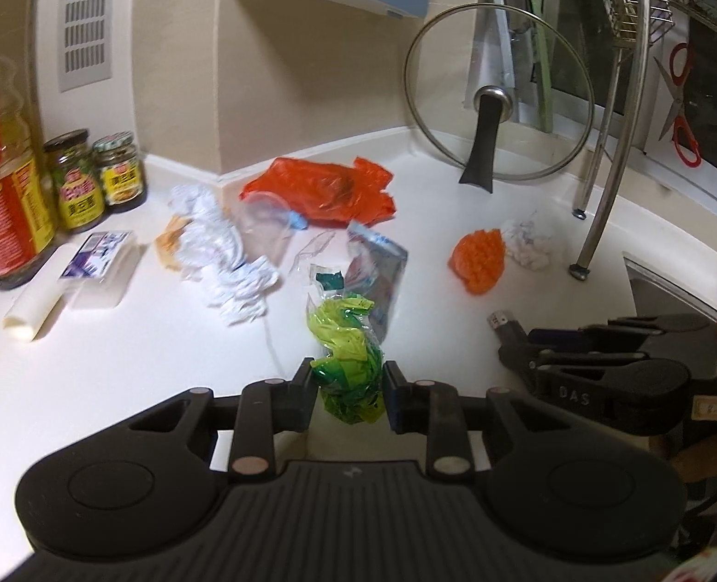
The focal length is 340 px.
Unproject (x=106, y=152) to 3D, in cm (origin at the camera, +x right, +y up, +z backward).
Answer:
(-31.9, 17.4, -31.9)

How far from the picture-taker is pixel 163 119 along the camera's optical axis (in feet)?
1.09

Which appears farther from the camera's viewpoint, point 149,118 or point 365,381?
point 149,118

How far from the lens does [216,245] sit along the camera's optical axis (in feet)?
0.78

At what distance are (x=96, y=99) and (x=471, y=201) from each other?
572 mm

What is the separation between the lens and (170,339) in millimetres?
220

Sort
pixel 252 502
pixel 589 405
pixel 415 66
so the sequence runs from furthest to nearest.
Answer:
pixel 415 66 > pixel 589 405 > pixel 252 502

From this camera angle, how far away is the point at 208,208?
0.23 m

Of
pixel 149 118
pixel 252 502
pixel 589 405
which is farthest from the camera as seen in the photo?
pixel 149 118

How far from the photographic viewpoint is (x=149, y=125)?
1.179ft

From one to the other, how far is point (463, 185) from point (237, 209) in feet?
1.23

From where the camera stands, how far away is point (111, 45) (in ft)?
0.91

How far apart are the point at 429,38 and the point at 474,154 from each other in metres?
0.27

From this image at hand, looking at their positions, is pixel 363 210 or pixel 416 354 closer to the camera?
pixel 416 354

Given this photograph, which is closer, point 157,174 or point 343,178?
point 343,178

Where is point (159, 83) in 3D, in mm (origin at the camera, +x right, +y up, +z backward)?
(-242, 252, -306)

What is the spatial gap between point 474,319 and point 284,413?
21.1 cm

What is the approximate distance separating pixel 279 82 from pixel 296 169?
12.8cm

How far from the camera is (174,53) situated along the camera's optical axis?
0.27 m

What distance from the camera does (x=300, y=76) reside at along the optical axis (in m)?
0.34

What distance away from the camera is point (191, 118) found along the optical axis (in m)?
0.30

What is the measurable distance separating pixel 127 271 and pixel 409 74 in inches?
21.50

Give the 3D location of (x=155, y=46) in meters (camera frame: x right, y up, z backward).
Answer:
(-0.247, 0.297, -0.280)
